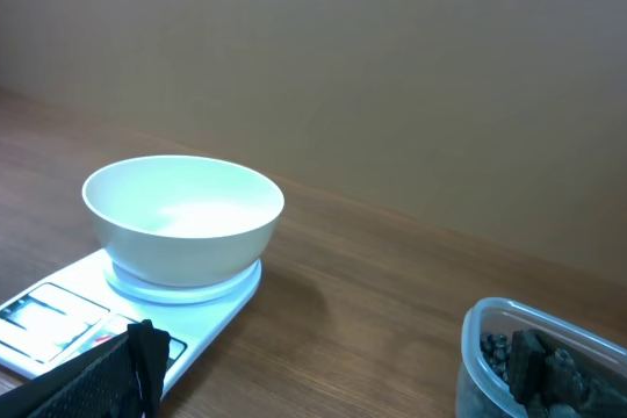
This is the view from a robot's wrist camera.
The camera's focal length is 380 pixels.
1. How far is it from the fingertips to the bowl at pixel (186, 209)? No need to be exact. Answer in a sentence.
The distance separating the bowl at pixel (186, 209) from the fingertips is 35 cm.
2. find the forward offset of the scale at pixel (78, 308) from the fingertips along the gripper's pointing direction
No need to be exact. Answer in a sentence.
The approach-axis offset between the TCP and the scale at pixel (78, 308) is 16 cm.
3. How far to the left or right of where the gripper is pointing is the scale at pixel (78, 308)? No need to be exact. Answer in a sentence.
The left/right gap between the gripper fingers and the scale at pixel (78, 308) measures 21 cm to the left.
